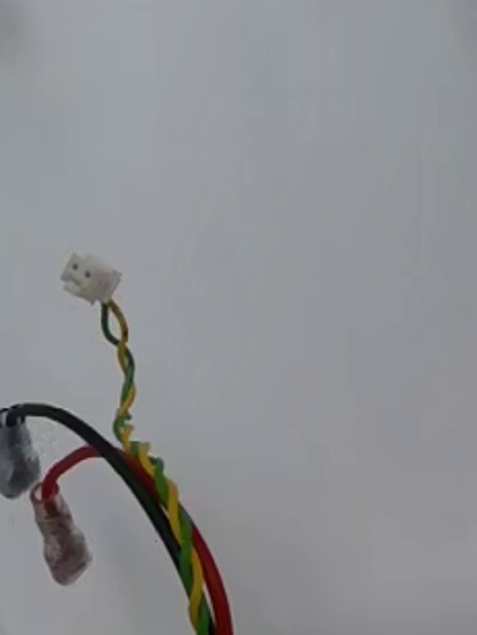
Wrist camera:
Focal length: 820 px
What's the straight distance from the surface at x=17, y=326 over to the surface at x=170, y=155? Give it in mm.
The distance is about 59 millimetres.
Need depth of the surface at x=143, y=260 from the camera. Give it in mm.
Estimated at 209 millimetres.
Looking at this photo, what's the depth of the surface at x=170, y=155? Give it in mm.
That's 205 millimetres.
Guess how far the surface at x=178, y=213 is from the lens. Give it in mm.
Its depth is about 207 millimetres.
Distance of the surface at x=275, y=293 from the lens? Give it in mm.
Roughly 209 millimetres.
